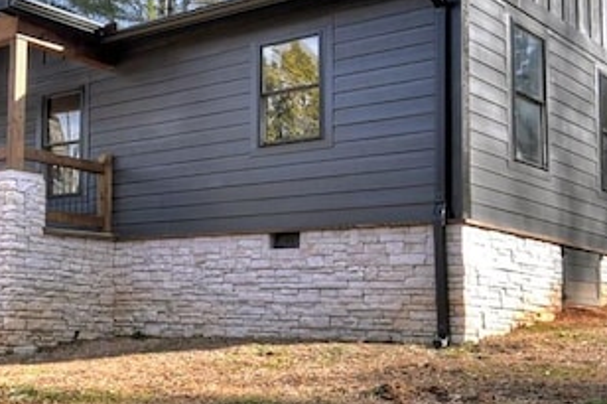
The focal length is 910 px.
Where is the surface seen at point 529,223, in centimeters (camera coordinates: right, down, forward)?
(246, 23, 1044)

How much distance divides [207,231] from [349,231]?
1848 mm

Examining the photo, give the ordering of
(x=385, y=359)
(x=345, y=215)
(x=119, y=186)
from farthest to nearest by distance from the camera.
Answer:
(x=119, y=186)
(x=345, y=215)
(x=385, y=359)

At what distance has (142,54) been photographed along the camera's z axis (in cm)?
1132

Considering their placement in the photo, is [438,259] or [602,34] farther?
[602,34]

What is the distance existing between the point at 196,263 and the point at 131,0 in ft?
45.9

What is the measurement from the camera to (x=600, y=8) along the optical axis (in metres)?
12.9

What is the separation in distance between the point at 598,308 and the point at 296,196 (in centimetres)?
433

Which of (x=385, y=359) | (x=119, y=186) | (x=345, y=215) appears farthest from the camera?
(x=119, y=186)

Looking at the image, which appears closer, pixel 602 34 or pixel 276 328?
pixel 276 328

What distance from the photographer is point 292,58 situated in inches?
402

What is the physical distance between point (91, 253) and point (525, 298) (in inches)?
197

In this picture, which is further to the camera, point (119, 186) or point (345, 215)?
point (119, 186)

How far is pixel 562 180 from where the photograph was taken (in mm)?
11462

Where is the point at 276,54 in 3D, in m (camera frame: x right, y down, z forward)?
(-0.31, -1.68, 10.34)

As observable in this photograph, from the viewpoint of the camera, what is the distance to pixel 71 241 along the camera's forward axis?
10658mm

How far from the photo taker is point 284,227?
9.90 meters

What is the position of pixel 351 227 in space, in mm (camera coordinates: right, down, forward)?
(484, 261, 9512)

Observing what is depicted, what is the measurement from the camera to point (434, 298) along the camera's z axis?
9001 mm

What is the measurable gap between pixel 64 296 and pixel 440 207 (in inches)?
176

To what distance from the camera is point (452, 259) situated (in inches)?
352

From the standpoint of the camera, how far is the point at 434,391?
633cm

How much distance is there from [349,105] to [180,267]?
9.22 feet
